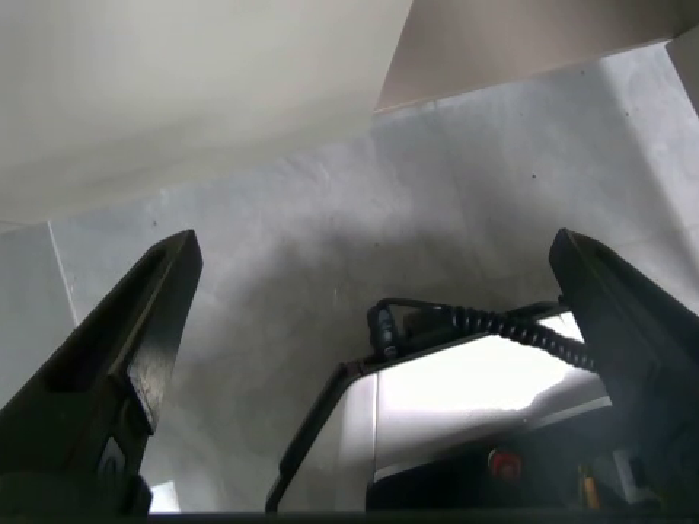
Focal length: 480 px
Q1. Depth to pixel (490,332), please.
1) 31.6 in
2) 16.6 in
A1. 2

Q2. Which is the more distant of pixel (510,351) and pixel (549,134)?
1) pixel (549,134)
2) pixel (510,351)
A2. 1

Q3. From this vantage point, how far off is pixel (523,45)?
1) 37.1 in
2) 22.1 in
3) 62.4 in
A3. 2

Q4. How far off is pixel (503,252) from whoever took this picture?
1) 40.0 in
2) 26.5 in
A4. 2

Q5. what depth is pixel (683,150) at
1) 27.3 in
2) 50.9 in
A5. 1

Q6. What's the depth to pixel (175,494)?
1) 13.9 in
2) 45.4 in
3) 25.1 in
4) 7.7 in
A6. 3

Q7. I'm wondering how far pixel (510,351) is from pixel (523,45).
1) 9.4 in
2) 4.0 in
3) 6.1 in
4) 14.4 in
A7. 4

